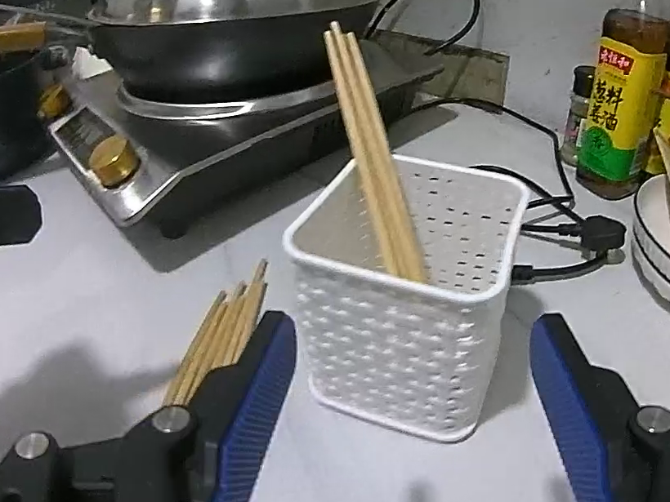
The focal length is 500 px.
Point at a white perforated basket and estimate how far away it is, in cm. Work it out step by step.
Location: (404, 355)
Endpoints: (295, 273), (502, 314)
Size in pixels = √((502 − 295)² + (314 − 273)²) = 211 px
True size ≈ 9.2 cm
Distance from the camera = focal length × true size ÷ size in pixels = 500 × 9.2 ÷ 211 = 21.8 cm
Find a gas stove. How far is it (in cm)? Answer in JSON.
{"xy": [158, 163], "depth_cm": 35.3}
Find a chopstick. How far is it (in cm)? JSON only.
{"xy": [377, 171], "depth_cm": 27.3}
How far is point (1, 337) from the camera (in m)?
0.28
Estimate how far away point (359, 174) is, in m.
0.28
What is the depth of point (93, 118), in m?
0.43
